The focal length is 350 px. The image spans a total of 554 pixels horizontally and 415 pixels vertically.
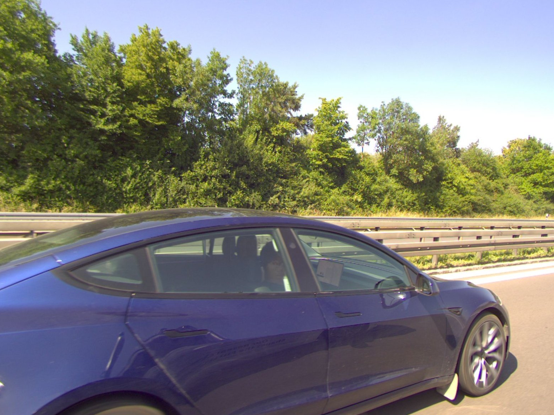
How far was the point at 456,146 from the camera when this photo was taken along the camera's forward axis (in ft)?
156

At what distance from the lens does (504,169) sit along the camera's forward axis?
192 ft

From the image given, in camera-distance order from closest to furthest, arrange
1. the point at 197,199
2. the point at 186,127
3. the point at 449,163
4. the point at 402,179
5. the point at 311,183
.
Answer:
the point at 197,199 < the point at 186,127 < the point at 311,183 < the point at 402,179 < the point at 449,163

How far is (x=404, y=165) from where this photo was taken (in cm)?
3644

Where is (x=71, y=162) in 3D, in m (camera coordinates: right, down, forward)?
(-12.18, -2.55, 20.53)

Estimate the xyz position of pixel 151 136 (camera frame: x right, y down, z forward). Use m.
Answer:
(-8.94, -4.89, 24.85)

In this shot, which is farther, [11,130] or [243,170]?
[243,170]

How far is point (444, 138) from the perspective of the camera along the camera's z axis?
131 ft

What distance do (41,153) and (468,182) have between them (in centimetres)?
4497

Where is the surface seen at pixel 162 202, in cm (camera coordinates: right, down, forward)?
(-775, -32, 2365)

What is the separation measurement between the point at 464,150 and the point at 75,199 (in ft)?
162

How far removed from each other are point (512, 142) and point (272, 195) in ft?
169

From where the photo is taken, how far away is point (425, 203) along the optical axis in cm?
3913

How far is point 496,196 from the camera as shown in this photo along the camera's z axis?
46.3 meters

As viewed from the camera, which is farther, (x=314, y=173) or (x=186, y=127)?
(x=314, y=173)

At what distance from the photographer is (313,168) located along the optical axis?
31892mm

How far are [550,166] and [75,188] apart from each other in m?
61.5

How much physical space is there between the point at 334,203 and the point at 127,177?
54.6 ft

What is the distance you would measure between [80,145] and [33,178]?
318 centimetres

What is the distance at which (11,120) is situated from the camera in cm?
1993

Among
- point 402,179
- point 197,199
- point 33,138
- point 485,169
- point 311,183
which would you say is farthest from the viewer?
point 485,169

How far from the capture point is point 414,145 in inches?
1376

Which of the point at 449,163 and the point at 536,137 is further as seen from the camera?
the point at 536,137
